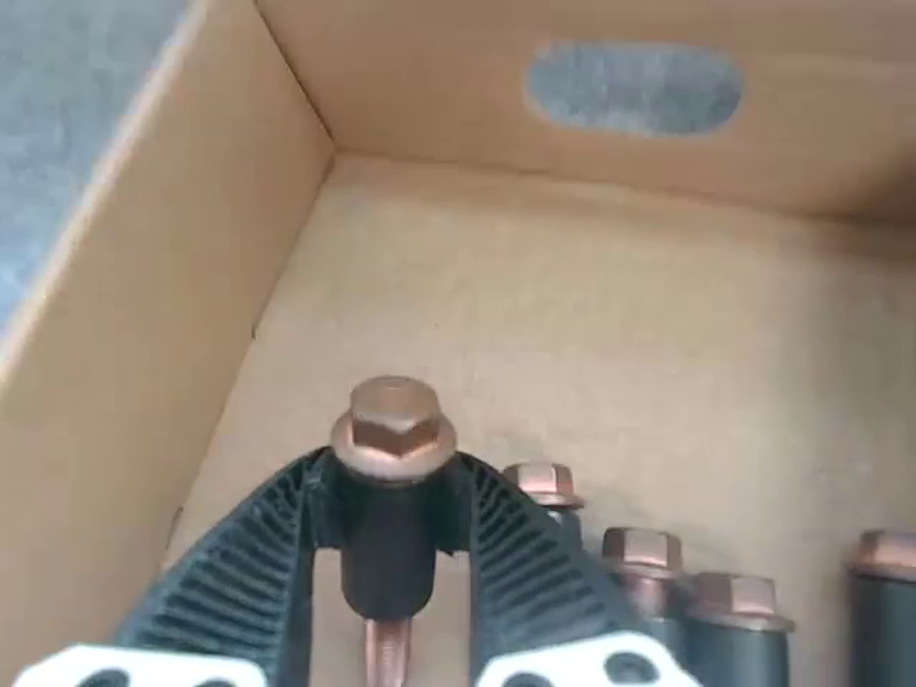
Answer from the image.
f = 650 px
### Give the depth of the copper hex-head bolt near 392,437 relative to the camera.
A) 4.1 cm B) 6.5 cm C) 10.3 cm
C

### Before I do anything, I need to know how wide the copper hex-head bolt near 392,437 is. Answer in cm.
1.8 cm

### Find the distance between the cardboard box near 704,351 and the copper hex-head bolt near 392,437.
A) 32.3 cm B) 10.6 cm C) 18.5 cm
B

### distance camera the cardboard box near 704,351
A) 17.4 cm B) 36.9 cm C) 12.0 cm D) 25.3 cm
A

